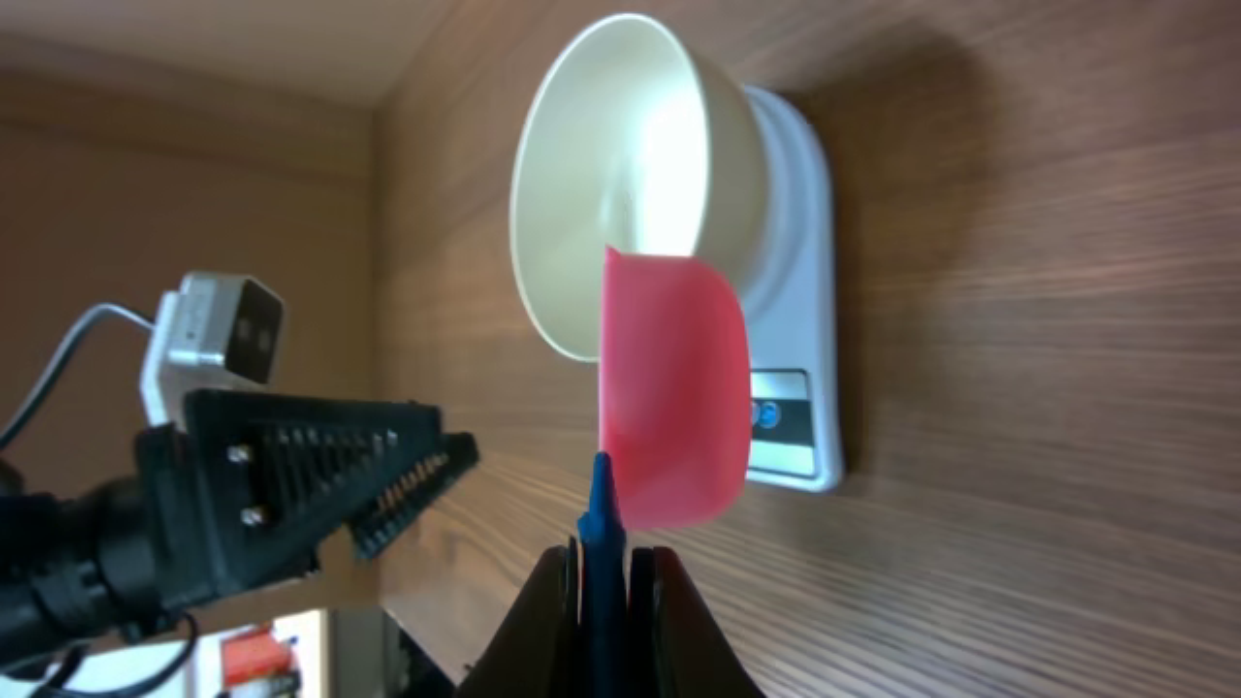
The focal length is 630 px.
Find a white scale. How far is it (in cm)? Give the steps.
Location: (790, 289)
Endpoints: (782, 100), (795, 488)
Size in the image = sqrt((795 - 782)^2 + (488 - 100)^2) = 388 px
Physical size ≈ 19.7 cm
Depth = focal length * physical size / size in the image = 630 * 19.7 / 388 = 32.0 cm
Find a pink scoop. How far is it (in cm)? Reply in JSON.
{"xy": [673, 355], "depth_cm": 13.3}
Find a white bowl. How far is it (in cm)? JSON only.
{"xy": [640, 173], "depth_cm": 37.4}
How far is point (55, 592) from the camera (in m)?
0.23
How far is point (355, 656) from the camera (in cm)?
216.2
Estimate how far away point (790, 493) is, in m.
0.34
